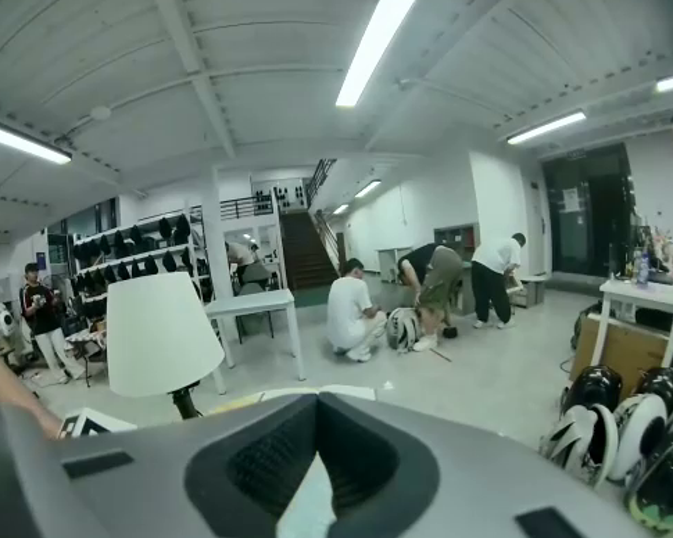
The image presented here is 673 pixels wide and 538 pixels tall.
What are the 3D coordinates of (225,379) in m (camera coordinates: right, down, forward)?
(-1.126, 1.119, 1.780)

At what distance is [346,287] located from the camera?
6.303 feet

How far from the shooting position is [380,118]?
258.0cm

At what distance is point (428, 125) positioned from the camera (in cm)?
292.9

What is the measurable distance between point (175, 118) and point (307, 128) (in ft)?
5.780

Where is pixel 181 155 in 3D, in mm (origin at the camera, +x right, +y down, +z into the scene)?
(-2352, -1824, 2572)

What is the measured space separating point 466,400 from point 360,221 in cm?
478.4

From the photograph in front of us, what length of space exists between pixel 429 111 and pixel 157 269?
4.313 metres

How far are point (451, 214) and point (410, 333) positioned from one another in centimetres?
237.2

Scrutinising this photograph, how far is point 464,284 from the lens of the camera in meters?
2.827

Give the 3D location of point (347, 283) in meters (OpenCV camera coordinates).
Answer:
(0.105, 0.134, 1.933)

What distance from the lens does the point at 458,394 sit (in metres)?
1.326

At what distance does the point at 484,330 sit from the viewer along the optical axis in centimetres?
226.4

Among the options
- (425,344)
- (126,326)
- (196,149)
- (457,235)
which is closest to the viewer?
(126,326)

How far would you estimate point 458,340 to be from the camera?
216.5 cm

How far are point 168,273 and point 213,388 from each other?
1967 millimetres

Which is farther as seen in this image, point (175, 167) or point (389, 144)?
point (389, 144)

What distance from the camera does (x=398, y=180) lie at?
4.617 meters

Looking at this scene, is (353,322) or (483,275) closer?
(353,322)

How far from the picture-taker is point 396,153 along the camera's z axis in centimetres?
351.2

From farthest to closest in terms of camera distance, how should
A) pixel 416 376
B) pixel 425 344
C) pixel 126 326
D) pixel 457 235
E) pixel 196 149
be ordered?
pixel 457 235
pixel 196 149
pixel 425 344
pixel 416 376
pixel 126 326

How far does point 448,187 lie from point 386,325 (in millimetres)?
2648
